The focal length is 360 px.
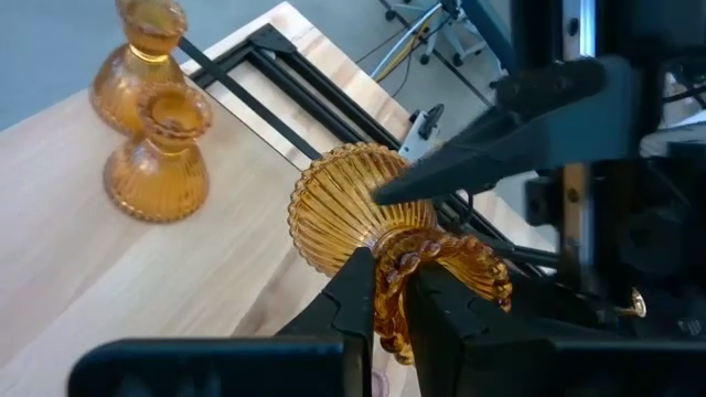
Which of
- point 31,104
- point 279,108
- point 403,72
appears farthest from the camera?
point 403,72

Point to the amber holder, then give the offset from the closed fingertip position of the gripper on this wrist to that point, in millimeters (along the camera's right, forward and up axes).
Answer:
(353,215), offset (-11, 17, 14)

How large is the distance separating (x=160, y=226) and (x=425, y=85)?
2269 mm

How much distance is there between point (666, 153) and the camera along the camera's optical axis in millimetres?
118

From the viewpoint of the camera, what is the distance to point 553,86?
0.121m

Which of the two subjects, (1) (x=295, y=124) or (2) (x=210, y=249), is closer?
(2) (x=210, y=249)

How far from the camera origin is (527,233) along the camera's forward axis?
30.05 inches

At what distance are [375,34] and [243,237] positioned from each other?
2.294 metres

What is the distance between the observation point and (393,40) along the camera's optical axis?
2372 millimetres

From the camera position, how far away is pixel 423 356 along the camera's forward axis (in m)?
0.080

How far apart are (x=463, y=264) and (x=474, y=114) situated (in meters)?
2.569

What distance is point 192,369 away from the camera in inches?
1.42

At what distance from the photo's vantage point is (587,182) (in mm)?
136

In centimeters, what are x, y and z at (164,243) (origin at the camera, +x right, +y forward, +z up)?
(-13.5, 25.1, -2.9)

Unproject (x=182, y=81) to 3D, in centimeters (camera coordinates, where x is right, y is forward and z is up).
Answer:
(-13.4, 27.3, 9.3)

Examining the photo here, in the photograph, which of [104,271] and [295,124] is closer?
[104,271]

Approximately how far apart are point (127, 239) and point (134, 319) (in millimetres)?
53

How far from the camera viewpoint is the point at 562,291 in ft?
0.483
